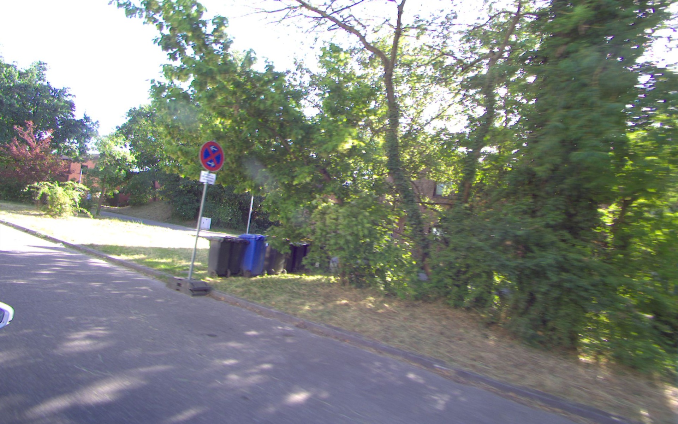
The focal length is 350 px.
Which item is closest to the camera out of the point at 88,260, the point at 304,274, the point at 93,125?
the point at 88,260

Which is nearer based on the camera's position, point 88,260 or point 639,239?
point 639,239

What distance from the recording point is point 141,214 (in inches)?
1274

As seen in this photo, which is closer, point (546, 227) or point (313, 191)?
point (546, 227)

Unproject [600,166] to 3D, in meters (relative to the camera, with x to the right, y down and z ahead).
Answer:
(3.00, -0.61, 4.02)

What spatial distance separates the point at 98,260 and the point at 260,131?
5462mm

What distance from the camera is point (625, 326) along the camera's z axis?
198 inches

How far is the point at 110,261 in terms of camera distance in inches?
351

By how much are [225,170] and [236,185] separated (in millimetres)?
1517

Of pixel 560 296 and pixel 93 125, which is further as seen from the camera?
pixel 93 125

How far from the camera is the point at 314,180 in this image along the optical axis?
25.6ft

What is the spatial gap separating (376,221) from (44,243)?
966 cm

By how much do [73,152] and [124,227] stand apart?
16.4m

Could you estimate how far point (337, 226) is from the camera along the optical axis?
8.07 meters

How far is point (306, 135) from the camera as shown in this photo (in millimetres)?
7501

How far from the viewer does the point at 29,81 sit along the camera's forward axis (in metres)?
26.0

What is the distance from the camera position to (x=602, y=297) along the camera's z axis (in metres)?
4.80

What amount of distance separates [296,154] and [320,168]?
2.16 ft

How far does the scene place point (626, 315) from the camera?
493 centimetres

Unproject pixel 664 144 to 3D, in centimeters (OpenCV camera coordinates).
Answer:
(347, -80, 374)

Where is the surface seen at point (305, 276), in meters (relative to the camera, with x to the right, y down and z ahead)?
(-1.00, 1.51, 10.04)

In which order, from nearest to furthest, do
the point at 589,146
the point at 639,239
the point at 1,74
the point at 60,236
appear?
the point at 589,146 < the point at 639,239 < the point at 60,236 < the point at 1,74

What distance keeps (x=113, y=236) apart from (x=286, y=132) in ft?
34.7
